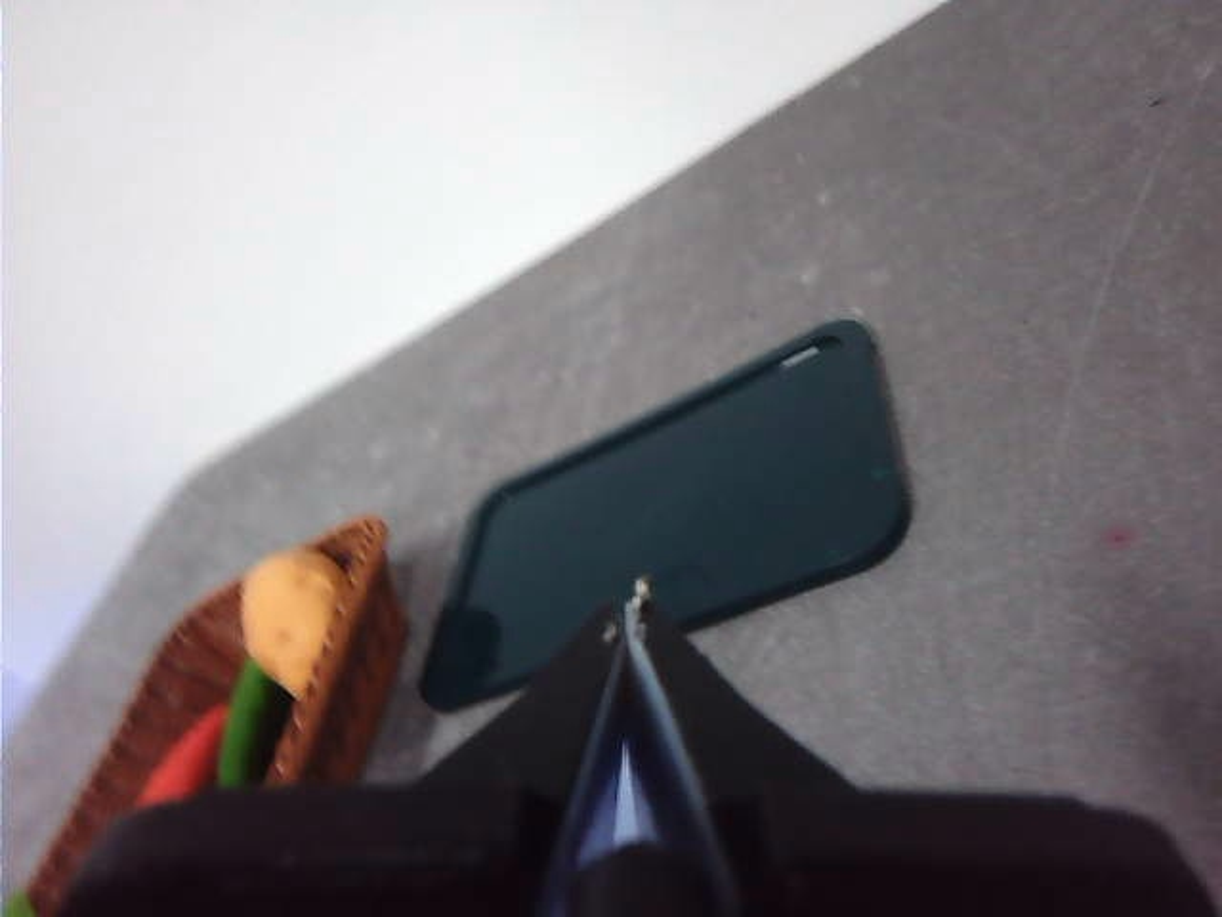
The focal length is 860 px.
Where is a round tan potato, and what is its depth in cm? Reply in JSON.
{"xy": [291, 593], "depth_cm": 47.7}
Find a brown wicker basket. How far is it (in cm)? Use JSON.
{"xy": [188, 679], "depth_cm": 54.3}
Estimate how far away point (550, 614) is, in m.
0.441
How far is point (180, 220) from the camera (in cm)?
86.4
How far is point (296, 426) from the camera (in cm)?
95.6
